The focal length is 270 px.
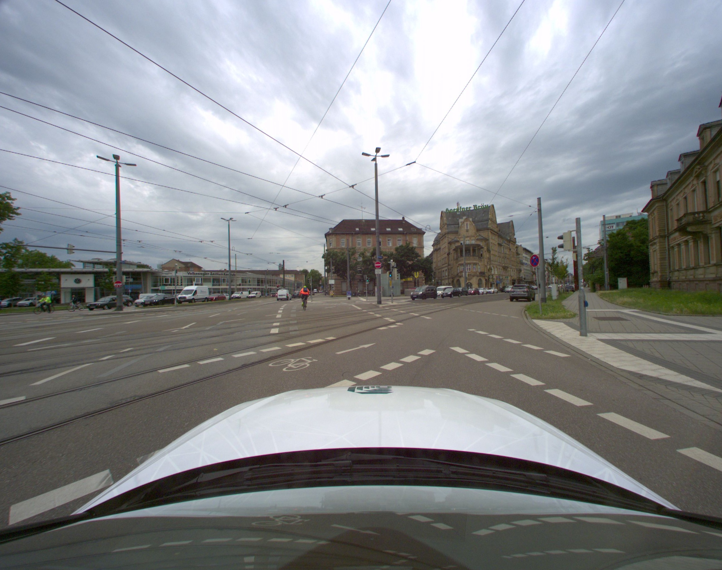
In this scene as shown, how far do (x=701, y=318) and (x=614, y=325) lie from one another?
339 centimetres

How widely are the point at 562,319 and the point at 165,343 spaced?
1450 cm

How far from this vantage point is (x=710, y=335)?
684 centimetres

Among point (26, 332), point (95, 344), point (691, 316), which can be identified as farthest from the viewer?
point (26, 332)

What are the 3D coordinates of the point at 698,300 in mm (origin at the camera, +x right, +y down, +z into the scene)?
(15187, 775, 12350)

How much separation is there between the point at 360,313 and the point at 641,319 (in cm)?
1224

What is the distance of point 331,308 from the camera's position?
66.3ft

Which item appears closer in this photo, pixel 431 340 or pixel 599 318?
pixel 431 340

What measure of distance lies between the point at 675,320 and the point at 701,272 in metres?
22.0

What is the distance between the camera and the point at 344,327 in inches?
395

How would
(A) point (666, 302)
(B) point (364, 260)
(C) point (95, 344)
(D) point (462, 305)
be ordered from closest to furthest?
(C) point (95, 344), (A) point (666, 302), (D) point (462, 305), (B) point (364, 260)

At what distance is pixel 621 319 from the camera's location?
33.6 feet

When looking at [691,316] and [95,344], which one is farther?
[691,316]

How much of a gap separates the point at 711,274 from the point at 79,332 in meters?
39.2

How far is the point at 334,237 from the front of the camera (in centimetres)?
6696

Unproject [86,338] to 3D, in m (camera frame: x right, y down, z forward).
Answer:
(-9.41, 1.84, 9.09)

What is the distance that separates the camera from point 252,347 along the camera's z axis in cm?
681

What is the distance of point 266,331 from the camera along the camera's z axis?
9.40 m

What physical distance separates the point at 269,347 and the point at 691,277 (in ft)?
121

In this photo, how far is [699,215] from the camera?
22.5 m

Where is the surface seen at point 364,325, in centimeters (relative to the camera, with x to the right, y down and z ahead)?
(-6, 159, 1026)

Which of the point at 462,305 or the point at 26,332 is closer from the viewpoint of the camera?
the point at 26,332

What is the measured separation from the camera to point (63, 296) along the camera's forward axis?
57415 mm
